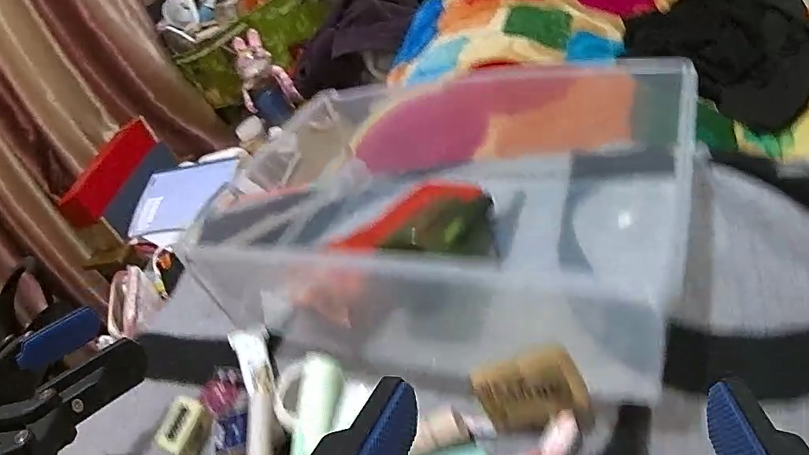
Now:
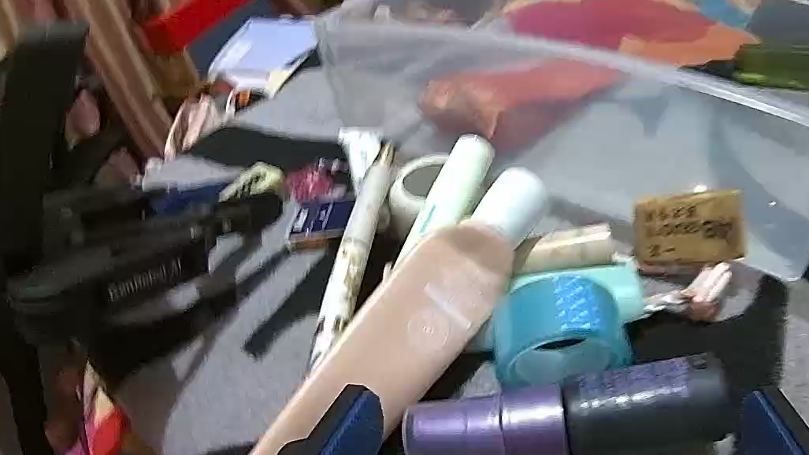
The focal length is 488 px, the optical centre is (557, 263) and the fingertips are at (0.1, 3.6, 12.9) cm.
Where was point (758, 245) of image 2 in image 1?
[606, 374]
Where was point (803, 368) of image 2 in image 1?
out of view
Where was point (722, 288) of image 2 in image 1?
[569, 444]
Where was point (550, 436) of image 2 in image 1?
out of view
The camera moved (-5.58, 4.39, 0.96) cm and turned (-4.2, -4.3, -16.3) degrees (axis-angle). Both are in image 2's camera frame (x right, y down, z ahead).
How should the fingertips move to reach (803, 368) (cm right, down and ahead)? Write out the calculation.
In image 1: out of view, so can't triangulate
Estimated depth ≈ 15.2 cm
Right of the camera ≈ 8.6 cm
Down from the camera ≈ 3.6 cm
Offset = (right, down, depth) − fingertips = (8.6, 3.6, 15.2) − (0.1, 3.6, 12.9) = (8.5, 0.0, 2.3) cm
Would the fingertips close on that exact spot? no
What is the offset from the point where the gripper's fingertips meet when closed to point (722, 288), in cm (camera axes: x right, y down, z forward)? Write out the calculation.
In image 1: (569, 444)
Lens distortion: small
Without the rotation = (569, 444) rotated by (4.2, 4.3, 16.3) degrees = (559, 406)
Parallax in x = 559 − 722 = -163 px
Pixels from centre = 559 − 557 = 2 px
Depth = (focal length × move right − pixels from centre × move ahead) / parallax = (488 × (-5.58) − 2 × 0.96) / (-163) = (-2723.04 − 1.92) / (-163) = -2724.96 / (-163) = 16.7 cm
Right of the camera ≈ 5.9 cm
Down from the camera ≈ 0.9 cm
Offset = (right, down, depth) − fingertips = (5.9, 0.9, 16.7) − (0.1, 3.6, 12.9) = (5.8, -2.7, 3.8) cm
Would the fingertips close on that exact spot? no
